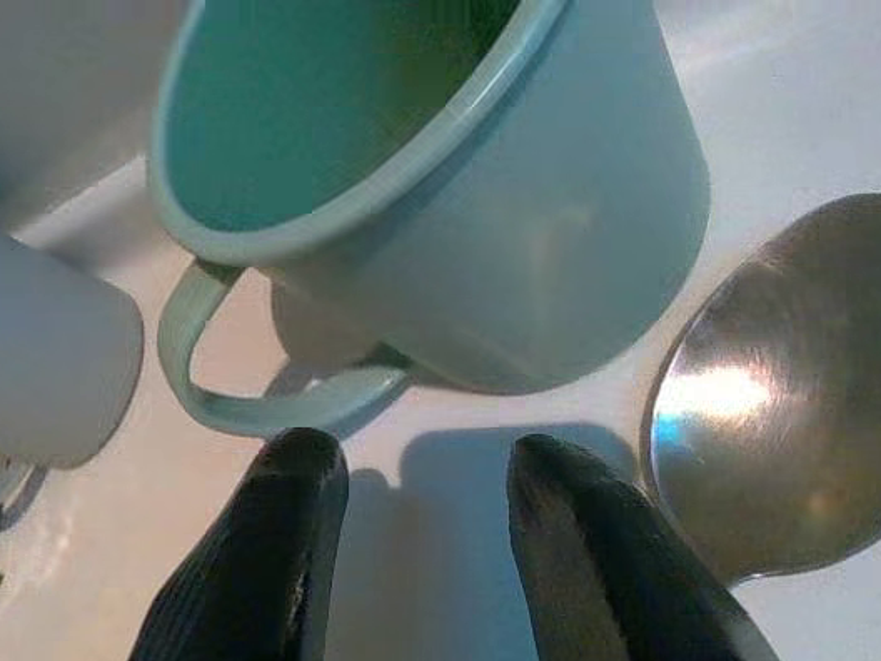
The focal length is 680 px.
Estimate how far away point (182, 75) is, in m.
0.131
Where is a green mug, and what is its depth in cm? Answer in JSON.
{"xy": [468, 174], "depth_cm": 9.1}
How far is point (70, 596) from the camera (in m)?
0.245
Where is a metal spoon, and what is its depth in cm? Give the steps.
Pixel: (775, 409)
Opposite edges: (772, 241), (772, 573)
Apparent size = 573 - 241 = 332 px
Actual size ≈ 6.0 cm
Depth = focal length × actual size / apparent size = 680 × 6.0 / 332 = 12.3 cm
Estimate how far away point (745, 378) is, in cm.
12.2
